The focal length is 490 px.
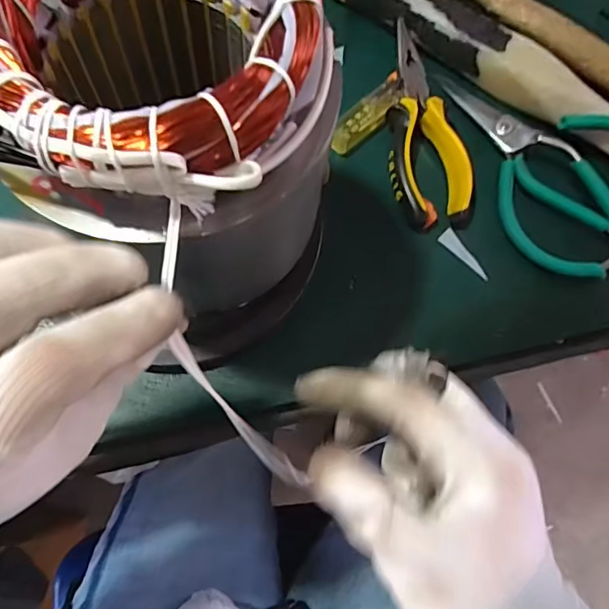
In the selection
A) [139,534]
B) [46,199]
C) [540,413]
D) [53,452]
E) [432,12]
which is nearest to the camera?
[53,452]

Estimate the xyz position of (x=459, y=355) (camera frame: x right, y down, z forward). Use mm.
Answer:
(98, 34, 318)

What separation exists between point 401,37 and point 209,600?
0.46 m

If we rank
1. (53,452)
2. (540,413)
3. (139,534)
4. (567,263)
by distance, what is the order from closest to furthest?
(53,452) → (567,263) → (139,534) → (540,413)

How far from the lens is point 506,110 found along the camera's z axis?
0.39 metres

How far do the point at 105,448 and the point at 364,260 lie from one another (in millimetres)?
209

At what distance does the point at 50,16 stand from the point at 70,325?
15.1 centimetres

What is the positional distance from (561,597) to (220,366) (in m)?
0.21

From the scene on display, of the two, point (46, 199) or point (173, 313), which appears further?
point (46, 199)

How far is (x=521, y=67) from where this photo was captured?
37.1cm

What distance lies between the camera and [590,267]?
33.3cm

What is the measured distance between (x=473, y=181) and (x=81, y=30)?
25.4cm

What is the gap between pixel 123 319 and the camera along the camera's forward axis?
145 millimetres

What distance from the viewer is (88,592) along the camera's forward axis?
42.0 centimetres

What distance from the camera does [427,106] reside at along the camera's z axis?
0.36 m

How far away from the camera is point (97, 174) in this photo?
0.16 metres

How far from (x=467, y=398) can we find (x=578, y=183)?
223 millimetres

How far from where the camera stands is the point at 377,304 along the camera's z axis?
32.9cm

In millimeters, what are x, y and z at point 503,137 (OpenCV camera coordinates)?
(140, -116, 374)

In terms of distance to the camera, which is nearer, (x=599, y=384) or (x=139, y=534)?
(x=139, y=534)

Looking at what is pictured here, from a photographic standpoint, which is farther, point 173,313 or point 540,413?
point 540,413

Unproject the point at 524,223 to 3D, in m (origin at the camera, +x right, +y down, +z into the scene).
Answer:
(0.150, -0.053, 0.356)

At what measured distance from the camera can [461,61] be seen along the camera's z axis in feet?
1.27
